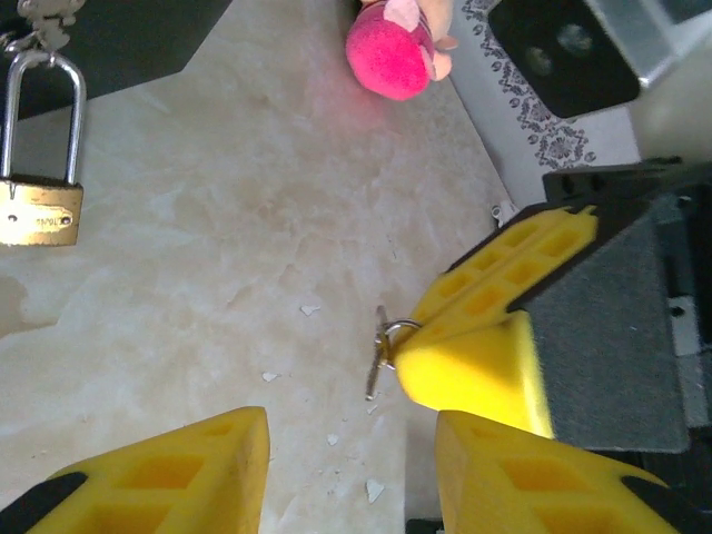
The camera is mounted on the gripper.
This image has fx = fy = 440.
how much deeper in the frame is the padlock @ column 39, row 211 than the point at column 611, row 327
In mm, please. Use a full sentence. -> With the point at column 611, row 327 set to zero depth, the padlock @ column 39, row 211 sits at 72 mm.
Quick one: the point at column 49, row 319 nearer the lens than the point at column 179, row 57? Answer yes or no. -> yes
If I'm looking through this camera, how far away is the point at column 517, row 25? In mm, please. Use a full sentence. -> The distance from the camera to the point at column 517, row 25 is 119 mm.
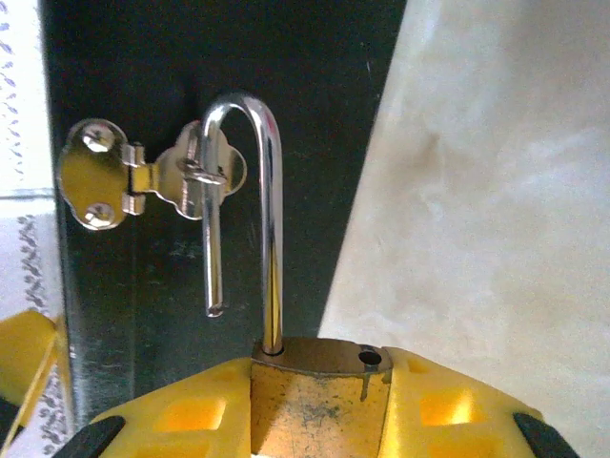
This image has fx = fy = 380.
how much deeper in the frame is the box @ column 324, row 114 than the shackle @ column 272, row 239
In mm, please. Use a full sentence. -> With the shackle @ column 272, row 239 set to zero depth, the box @ column 324, row 114 sits at 34 mm.
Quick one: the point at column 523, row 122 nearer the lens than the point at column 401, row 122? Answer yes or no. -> yes
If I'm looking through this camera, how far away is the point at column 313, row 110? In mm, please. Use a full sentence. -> The distance from the camera to the point at column 313, row 110 is 110 mm.
